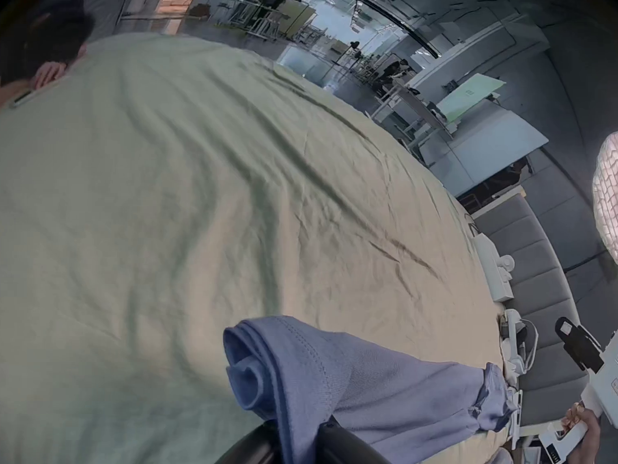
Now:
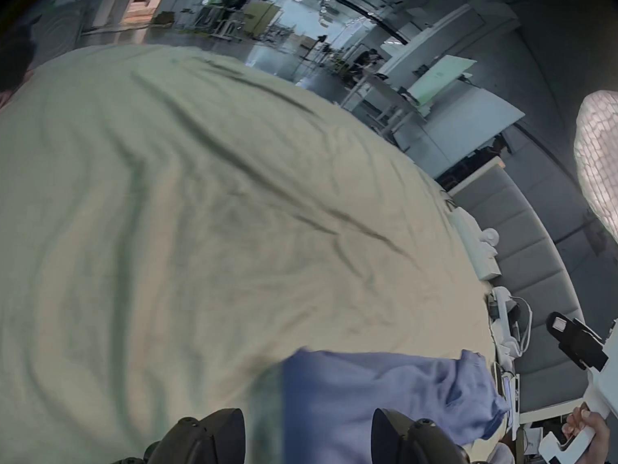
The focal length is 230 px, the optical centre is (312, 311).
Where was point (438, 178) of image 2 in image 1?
[460, 197]
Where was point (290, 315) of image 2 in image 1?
[374, 323]
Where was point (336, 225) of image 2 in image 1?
[397, 253]
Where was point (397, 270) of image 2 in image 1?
[435, 292]
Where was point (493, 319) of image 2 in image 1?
[503, 338]
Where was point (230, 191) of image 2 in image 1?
[328, 217]
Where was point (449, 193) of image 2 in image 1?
[472, 216]
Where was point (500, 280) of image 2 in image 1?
[512, 303]
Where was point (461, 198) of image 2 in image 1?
[482, 222]
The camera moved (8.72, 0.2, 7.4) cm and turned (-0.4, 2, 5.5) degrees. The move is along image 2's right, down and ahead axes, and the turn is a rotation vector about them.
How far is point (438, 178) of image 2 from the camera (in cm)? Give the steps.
In image 1: (460, 197)
Lens distortion: too large to triangulate
Depth ≈ 227.6 cm
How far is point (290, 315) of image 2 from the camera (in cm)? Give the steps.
In image 1: (374, 323)
Lens distortion: small
Without the rotation = (374, 323) rotated by (0.4, -2, -5.5) degrees = (366, 316)
Parallax in x = 366 − 290 = 76 px
Pixels from centre = 366 − 312 = 54 px
Depth = (focal length × move right − pixels from centre × move ahead) / parallax = (230 × 8.72 − 54 × 7.4) / 76 = (2005.6 − 399.6) / 76 = 1606 / 76 = 21.1 cm
